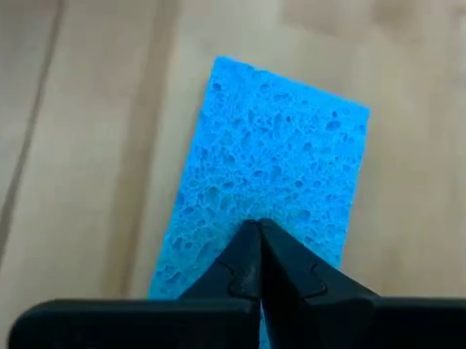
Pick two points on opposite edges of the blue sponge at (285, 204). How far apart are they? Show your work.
True span ≈ 6.1 cm
Endpoints: (182, 176), (348, 222)
Span in pixels = √((348 − 182)² + (222 − 176)²) = 172 px
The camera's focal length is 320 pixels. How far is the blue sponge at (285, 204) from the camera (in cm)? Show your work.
Depth = focal length × true span ÷ span in pixels = 320 × 6.1 ÷ 172 = 11.3 cm
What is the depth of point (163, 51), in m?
0.122
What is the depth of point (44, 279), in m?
0.103
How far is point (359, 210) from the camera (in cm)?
12.7
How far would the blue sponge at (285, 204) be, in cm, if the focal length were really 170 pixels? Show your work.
Depth = focal length × true span ÷ span in pixels = 170 × 6.1 ÷ 172 = 6.0 cm
